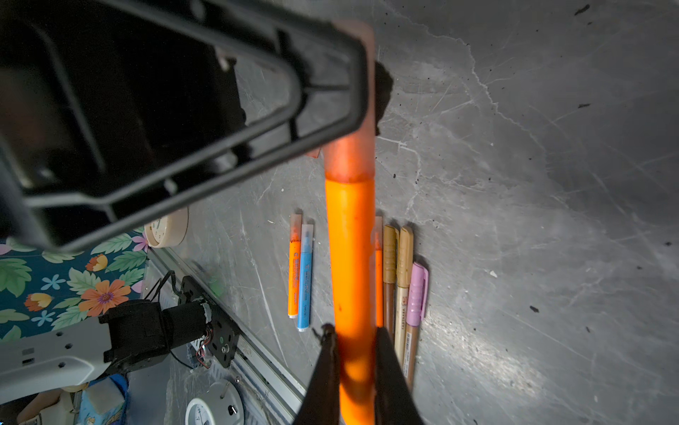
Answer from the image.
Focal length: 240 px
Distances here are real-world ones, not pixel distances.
**How far would I have to move to get from the spot at (412, 180) to the spot at (499, 40) in a straight line? Round it.**
14cm

**What is the depth value of the spot at (601, 242)? Round it.**
18cm

**At what distance from the camera does the spot at (520, 234) appear? Round it.**
20cm

**Which is the closer of the two, the spot at (632, 318) or the spot at (499, 40)?**
The spot at (632, 318)

**What is the depth value of the spot at (383, 295)? Round it.**
26cm

**Does the spot at (412, 180) lie beyond 60cm of the camera? (Y/N)**
N

**Estimate the camera's range to the spot at (564, 268). Round it.**
19cm

